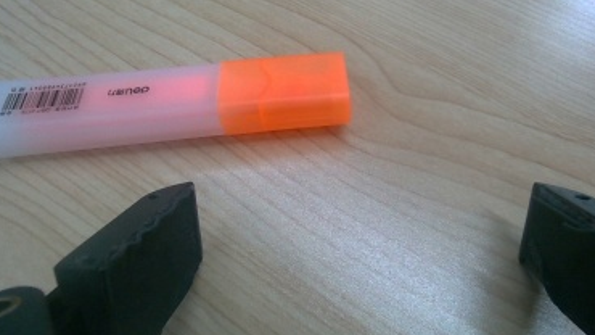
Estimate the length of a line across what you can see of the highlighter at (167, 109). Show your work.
Physical span ~ 2.2 cm
Edge pixels: (164, 70), (170, 139)
Apparent span = sqrt((170 - 164)**2 + (139 - 70)**2) = 69 px
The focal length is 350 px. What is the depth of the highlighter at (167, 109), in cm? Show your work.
Distance = focal length * physical span / apparent span = 350 * 2.2 / 69 = 11.2 cm
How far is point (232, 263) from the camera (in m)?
0.098
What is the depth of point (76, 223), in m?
0.104
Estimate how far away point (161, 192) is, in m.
0.080
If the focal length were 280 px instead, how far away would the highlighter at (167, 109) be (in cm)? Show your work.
Distance = focal length * physical span / apparent span = 280 * 2.2 / 69 = 8.9 cm
